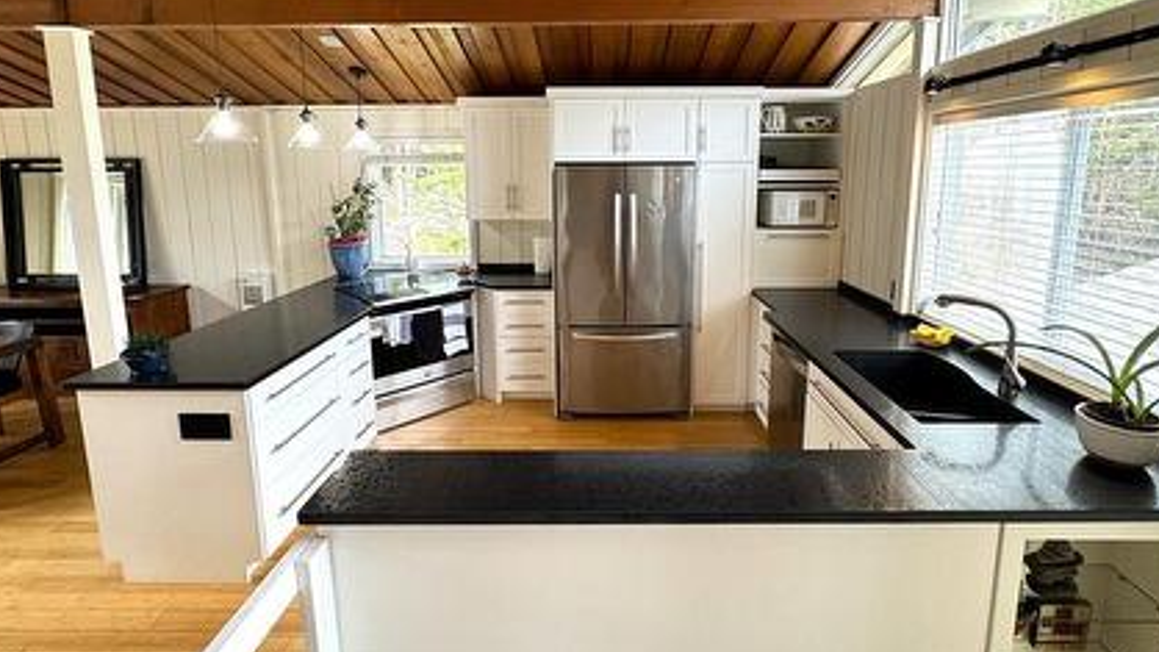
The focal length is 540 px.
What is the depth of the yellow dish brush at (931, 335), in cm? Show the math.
Opposite edges: (909, 332), (953, 338)
Physical size parallel to the image plane ≈ 20.2 cm
Size in pixels = √((953 - 909)² + (338 - 332)²) = 44 px
Distance from the camera = focal length × physical size / size in pixels = 540 × 20.2 / 44 = 247.9 cm
